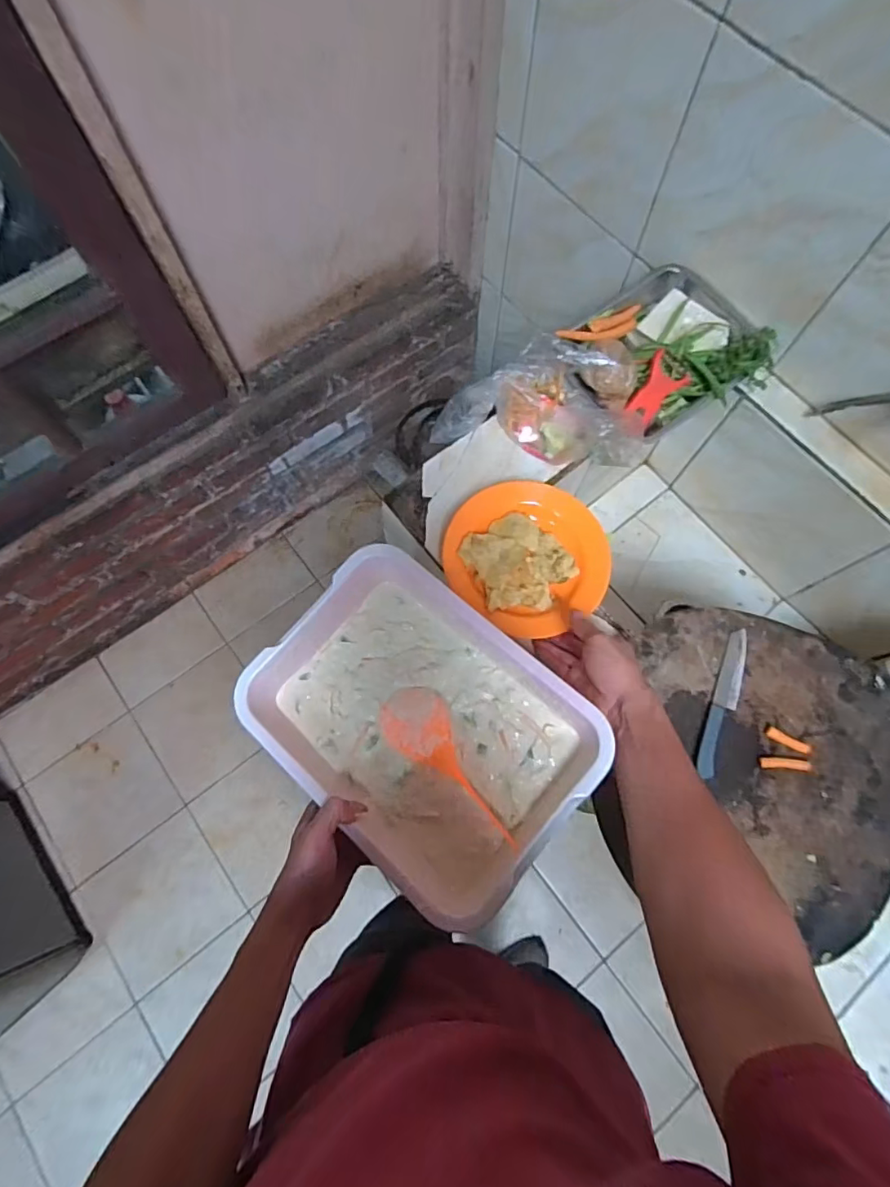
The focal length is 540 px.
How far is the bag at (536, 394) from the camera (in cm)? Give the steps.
Opposite edges: (436, 417), (645, 447)
Actual size ≈ 29.1 cm
Apparent size = √((645 - 436)² + (447 - 417)²) = 211 px
Distance from the camera = focal length · actual size / apparent size = 540 · 29.1 / 211 = 74.5 cm
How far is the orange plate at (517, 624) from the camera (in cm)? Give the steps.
Opposite edges: (441, 561), (612, 561)
Actual size ≈ 22.3 cm
Apparent size = 612 - 441 = 171 px
Distance from the camera = focal length · actual size / apparent size = 540 · 22.3 / 171 = 70.4 cm
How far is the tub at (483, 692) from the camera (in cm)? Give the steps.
Opposite edges: (300, 618), (545, 846)
Actual size ≈ 34.0 cm
Apparent size = √((545 - 300)² + (846 - 618)²) = 335 px
Distance from the camera = focal length · actual size / apparent size = 540 · 34.0 / 335 = 54.8 cm
